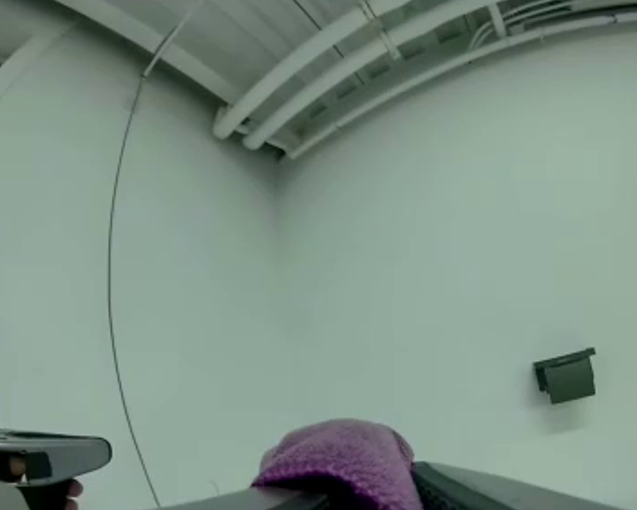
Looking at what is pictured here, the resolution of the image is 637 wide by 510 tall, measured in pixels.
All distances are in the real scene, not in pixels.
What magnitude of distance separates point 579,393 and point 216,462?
4.031 ft

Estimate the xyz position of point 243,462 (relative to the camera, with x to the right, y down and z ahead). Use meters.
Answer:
(-0.333, 0.764, 0.875)

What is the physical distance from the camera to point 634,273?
517 mm

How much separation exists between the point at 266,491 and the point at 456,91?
5.324 feet

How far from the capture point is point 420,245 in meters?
1.06

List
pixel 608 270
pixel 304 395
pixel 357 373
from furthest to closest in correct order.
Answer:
1. pixel 304 395
2. pixel 357 373
3. pixel 608 270

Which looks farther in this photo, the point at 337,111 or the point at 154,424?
the point at 337,111

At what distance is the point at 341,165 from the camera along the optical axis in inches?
60.97

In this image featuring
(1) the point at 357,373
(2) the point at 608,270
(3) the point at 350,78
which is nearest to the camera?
(2) the point at 608,270

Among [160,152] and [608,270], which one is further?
[160,152]

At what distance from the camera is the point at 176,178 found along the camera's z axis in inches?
50.58

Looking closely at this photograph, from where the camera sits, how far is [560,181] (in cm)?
77.9

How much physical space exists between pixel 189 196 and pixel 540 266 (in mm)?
1466

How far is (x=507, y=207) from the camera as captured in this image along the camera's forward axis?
88.2cm

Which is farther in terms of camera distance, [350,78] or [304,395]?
[350,78]

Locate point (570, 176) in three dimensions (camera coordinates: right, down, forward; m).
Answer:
(0.879, -0.353, 0.758)

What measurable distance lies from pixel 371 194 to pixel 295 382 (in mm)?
985

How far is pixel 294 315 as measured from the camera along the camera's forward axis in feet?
4.60

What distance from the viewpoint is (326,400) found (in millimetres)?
1111

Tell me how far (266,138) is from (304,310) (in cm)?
101.3

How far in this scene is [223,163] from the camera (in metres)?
1.57

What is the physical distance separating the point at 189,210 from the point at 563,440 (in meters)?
1.70

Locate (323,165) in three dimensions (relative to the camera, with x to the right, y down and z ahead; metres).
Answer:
(0.016, -0.522, 1.649)
